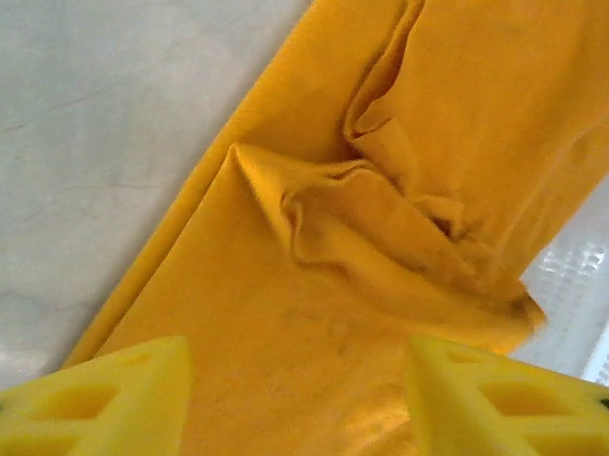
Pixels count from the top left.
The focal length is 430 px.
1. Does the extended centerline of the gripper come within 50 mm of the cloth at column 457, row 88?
No.
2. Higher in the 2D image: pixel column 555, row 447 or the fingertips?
The fingertips.
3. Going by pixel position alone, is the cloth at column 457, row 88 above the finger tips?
Yes.
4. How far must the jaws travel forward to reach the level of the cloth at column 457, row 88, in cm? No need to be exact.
Approximately 10 cm.
